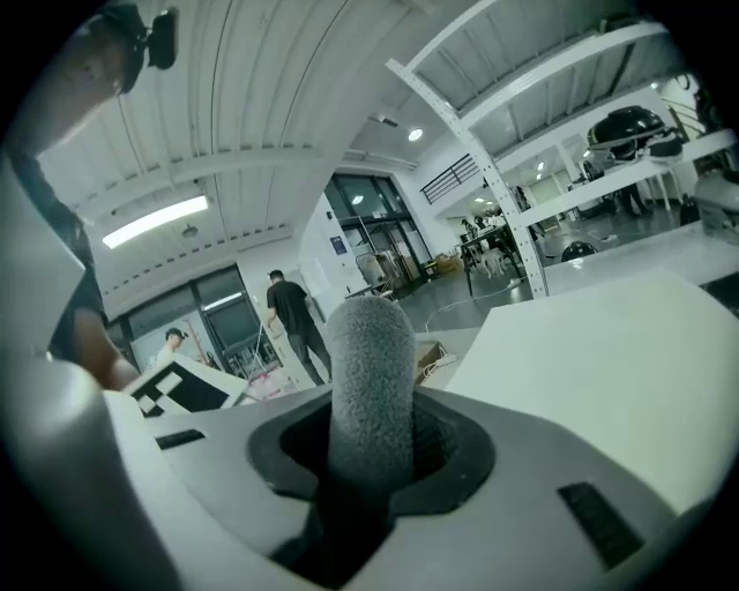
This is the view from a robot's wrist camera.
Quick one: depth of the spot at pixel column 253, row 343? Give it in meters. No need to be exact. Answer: Somewhere near 2.79 m.
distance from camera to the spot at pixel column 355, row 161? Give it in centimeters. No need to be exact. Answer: Maybe 457 cm.
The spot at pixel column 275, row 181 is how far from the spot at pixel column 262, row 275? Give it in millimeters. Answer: Close to 1654 mm.
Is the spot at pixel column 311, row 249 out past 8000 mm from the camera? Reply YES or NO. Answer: NO
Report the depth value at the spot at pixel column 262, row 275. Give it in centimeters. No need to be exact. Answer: Maybe 287 cm.
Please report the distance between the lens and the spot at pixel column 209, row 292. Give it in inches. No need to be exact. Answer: Roughly 101 in.
